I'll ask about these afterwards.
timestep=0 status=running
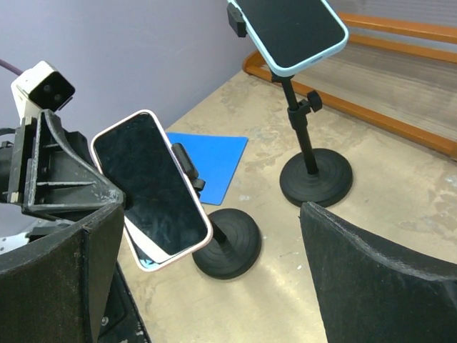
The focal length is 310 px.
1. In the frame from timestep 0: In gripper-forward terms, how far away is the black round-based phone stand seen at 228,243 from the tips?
13.5 centimeters
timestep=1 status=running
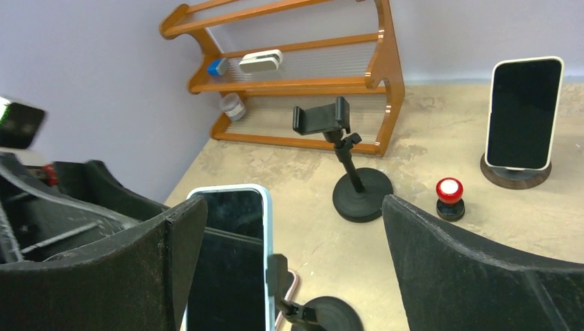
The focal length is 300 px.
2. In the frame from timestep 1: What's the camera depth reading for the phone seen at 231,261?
22.9 centimeters
